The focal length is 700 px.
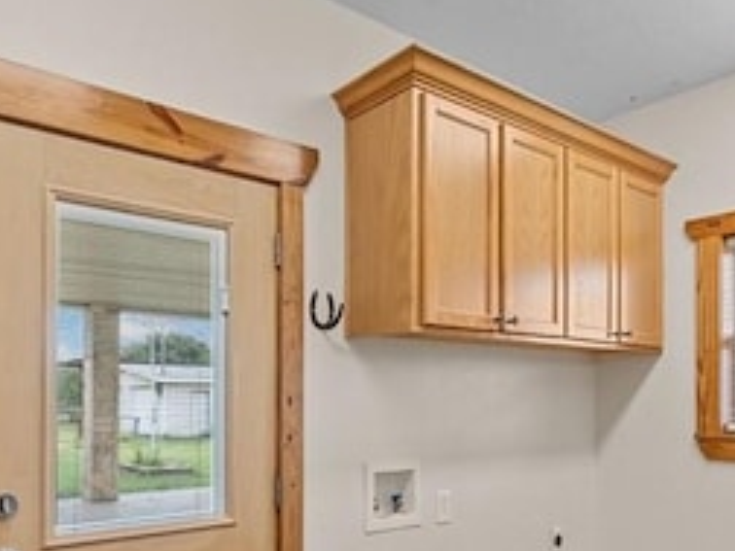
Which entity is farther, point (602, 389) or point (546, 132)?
point (602, 389)

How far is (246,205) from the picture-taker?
7.12ft

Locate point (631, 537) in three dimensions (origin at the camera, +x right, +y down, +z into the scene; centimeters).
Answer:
(120, 125, 332)

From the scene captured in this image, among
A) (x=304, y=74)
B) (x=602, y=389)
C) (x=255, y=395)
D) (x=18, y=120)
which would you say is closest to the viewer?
(x=18, y=120)

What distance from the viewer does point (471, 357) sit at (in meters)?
2.89

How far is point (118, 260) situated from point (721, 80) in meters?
2.73

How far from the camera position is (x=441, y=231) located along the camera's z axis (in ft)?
7.81

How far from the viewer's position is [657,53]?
3172 millimetres

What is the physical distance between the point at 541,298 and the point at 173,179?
1.44 m

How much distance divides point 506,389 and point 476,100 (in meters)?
1.18

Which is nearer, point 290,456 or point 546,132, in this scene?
point 290,456

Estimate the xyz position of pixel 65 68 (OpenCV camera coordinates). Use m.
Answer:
(-0.80, -0.53, 1.85)

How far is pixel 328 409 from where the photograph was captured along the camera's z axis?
2.31 metres

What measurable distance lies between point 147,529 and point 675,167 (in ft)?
9.23

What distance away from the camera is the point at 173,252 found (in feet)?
6.48

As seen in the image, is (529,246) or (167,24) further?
(529,246)

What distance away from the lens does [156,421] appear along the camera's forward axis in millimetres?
1857

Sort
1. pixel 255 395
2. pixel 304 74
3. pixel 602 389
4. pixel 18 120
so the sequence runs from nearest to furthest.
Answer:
1. pixel 18 120
2. pixel 255 395
3. pixel 304 74
4. pixel 602 389

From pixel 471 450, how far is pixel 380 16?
1658 mm

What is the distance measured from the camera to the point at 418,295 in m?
2.26

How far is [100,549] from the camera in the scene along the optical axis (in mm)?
1667

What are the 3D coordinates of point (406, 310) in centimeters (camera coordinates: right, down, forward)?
(10, 13, 225)

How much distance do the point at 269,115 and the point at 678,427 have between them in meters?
2.27
